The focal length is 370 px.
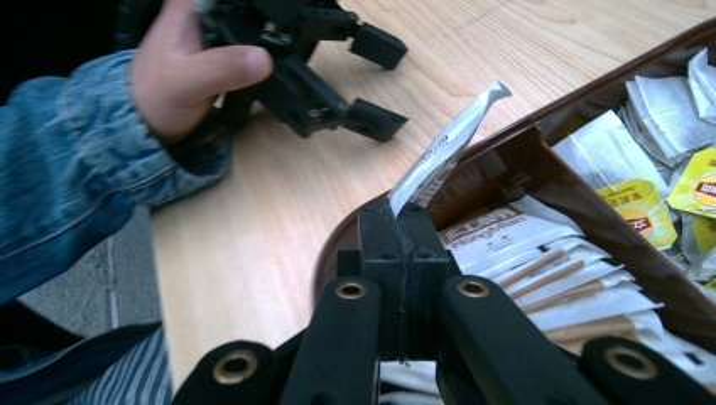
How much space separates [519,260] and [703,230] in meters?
0.073

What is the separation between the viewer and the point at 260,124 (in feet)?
0.988

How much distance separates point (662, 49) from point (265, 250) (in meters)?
0.235

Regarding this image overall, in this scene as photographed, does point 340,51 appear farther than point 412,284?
Yes

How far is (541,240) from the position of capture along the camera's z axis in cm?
16.2

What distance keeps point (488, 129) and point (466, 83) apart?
4.5 centimetres

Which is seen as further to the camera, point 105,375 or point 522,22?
point 105,375

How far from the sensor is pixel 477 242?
0.581 ft

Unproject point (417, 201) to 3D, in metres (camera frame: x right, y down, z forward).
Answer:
(0.020, 0.000, 0.119)

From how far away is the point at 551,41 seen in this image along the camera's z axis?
266 mm

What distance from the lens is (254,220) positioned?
0.835ft

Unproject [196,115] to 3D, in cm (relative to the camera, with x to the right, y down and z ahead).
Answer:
(-10.2, -5.5, 23.3)

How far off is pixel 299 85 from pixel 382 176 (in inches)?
3.09

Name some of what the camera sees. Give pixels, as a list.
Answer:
- sachet (444, 145)

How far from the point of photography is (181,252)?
257 millimetres

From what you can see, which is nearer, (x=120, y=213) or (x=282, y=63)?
(x=282, y=63)

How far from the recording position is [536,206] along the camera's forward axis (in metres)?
0.185

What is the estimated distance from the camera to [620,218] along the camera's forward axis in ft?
0.480
